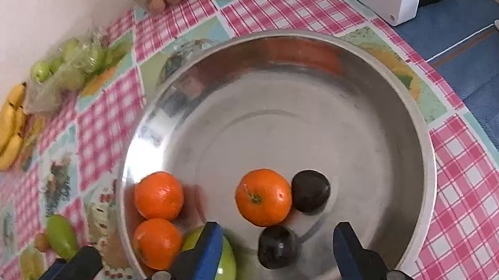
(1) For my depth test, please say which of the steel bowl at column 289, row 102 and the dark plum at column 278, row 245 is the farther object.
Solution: The steel bowl.
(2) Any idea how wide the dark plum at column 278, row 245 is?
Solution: 24 mm.
